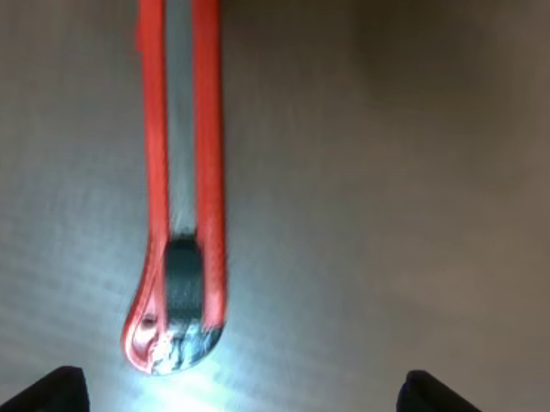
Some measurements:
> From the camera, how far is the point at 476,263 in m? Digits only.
0.185
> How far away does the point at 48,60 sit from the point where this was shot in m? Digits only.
0.152
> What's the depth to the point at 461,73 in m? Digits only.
0.168
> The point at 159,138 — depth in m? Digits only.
0.158
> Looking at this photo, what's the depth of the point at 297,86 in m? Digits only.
0.163
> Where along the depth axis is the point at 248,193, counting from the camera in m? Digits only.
0.170
